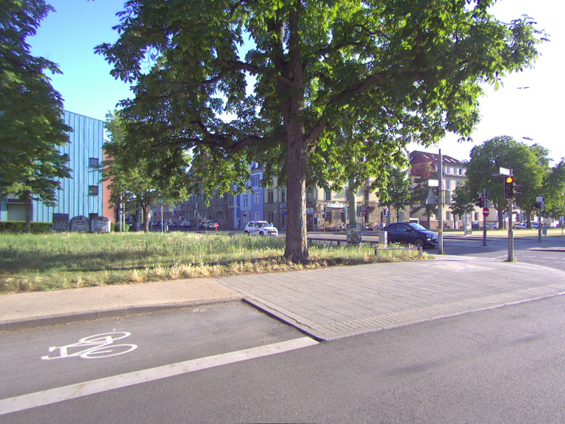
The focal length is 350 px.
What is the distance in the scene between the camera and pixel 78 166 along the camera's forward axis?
134 ft

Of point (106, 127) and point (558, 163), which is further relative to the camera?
point (558, 163)

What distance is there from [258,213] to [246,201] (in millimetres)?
5155

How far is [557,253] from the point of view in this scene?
14861 mm

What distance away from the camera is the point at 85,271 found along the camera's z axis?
7.53m

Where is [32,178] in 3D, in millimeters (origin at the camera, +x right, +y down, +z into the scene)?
(-19847, -2557, 27346)

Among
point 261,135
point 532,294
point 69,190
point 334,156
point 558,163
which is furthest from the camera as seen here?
point 558,163

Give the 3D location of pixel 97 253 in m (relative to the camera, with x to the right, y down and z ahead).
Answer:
(-5.71, 1.24, 10.62)

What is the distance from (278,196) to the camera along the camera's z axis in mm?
63997

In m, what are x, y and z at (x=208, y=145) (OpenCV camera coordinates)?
(-2.92, -2.53, 13.61)

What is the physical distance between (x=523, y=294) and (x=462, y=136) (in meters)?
5.58

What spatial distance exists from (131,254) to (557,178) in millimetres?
73790

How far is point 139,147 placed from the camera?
1113 centimetres

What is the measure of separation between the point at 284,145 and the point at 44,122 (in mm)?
6135

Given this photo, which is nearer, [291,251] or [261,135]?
[291,251]

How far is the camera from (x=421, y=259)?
35.9ft

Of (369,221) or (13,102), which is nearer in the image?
(13,102)

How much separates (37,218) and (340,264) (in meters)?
41.0

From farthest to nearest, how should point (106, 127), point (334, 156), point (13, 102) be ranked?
point (106, 127)
point (334, 156)
point (13, 102)

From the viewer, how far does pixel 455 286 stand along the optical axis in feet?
24.1

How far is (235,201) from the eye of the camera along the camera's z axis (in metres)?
78.2

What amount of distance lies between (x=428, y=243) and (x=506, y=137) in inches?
2022

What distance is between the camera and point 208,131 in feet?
41.6
